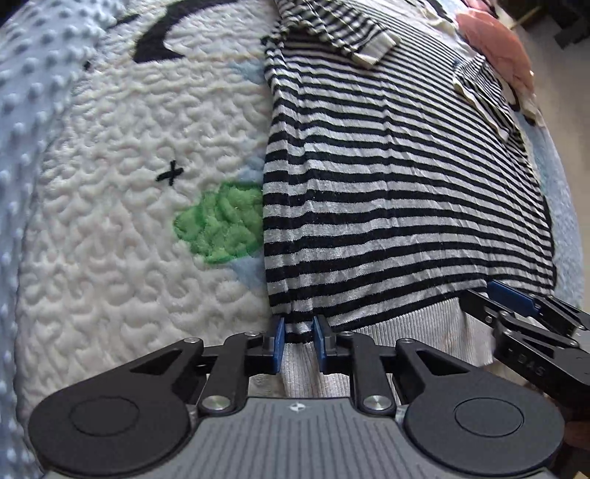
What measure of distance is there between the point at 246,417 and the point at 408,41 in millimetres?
401

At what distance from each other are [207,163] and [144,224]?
0.172 ft

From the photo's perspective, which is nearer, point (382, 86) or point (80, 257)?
point (80, 257)

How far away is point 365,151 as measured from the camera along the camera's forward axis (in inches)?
7.37

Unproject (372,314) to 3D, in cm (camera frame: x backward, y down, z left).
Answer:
(-17.2, 3.9, -4.9)

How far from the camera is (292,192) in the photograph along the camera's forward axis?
161mm

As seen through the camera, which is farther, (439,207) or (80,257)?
(439,207)

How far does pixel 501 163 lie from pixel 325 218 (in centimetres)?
27.6

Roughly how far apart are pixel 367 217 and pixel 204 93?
0.464 feet

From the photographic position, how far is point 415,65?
0.241 metres

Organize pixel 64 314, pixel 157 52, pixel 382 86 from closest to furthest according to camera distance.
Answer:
pixel 64 314
pixel 157 52
pixel 382 86

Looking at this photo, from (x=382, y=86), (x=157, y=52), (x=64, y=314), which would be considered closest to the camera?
(x=64, y=314)

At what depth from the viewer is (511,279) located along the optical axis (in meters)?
0.227

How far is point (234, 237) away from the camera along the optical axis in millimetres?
152

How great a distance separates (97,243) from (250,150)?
0.356 ft

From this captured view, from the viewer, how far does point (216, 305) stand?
14.3 centimetres

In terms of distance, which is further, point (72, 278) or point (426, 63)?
point (426, 63)

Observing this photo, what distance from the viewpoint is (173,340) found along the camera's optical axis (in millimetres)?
131

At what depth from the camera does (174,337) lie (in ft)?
0.433

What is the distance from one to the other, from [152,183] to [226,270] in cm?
6.8

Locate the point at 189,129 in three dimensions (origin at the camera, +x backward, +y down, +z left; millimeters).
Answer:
(-152, -79, 68)

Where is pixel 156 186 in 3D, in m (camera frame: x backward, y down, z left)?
(-0.141, -0.039, 0.081)

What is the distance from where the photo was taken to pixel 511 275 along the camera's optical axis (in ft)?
0.751
